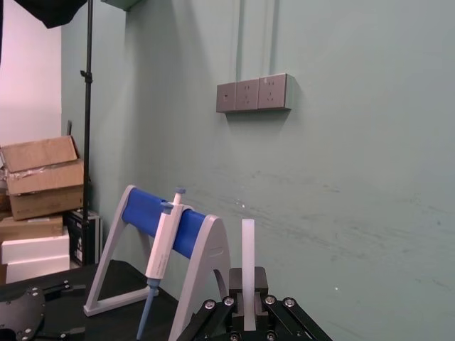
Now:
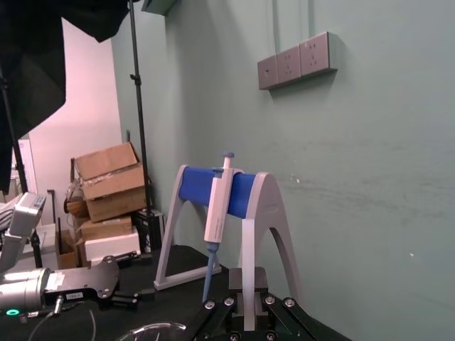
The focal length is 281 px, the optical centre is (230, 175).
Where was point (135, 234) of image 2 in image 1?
[65, 236]
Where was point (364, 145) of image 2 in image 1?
[306, 184]
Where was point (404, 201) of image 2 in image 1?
[335, 240]
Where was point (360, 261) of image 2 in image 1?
[291, 289]
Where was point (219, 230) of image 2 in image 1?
[162, 267]
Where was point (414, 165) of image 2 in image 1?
[346, 210]
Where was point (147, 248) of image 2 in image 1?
[78, 252]
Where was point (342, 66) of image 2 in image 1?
[296, 107]
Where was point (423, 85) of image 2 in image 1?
[361, 141]
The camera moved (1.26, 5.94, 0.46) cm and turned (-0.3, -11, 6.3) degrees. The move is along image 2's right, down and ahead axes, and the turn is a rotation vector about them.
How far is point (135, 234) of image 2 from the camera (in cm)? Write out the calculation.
Match in image 1: (65, 236)
Lens distortion: small
Without the rotation = (65, 236) rotated by (0.3, 11, -6.3) degrees = (138, 243)
Parallax in y = 243 - 234 = 9 px, too small to triangulate
Depth ≈ 173.6 cm
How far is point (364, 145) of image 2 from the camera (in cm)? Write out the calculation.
Match in image 1: (306, 184)
Lens distortion: small
Without the rotation = (306, 184) rotated by (0.3, 11, -6.3) degrees = (368, 171)
Parallax in y = 171 - 145 = 26 px
Pixels from centre = 171 - 175 = -4 px
Depth = (focal length * move down - pixels from centre * move ahead) / parallax = (281 * 5.94 - (-4) * 0.46) / 26 = (1669.14 - (-1.84)) / 26 = 1670.98 / 26 = 64.3 cm
